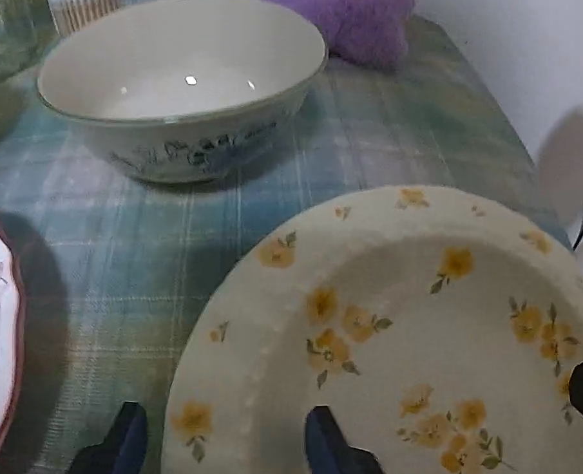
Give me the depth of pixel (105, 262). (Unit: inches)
6 inches
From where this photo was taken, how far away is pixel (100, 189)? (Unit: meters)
0.19 meters
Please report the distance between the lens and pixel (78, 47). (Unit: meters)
0.16 meters
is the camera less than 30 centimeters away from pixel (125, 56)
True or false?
true
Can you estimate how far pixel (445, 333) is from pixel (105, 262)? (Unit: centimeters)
15 centimeters
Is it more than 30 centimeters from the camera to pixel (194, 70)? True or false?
false
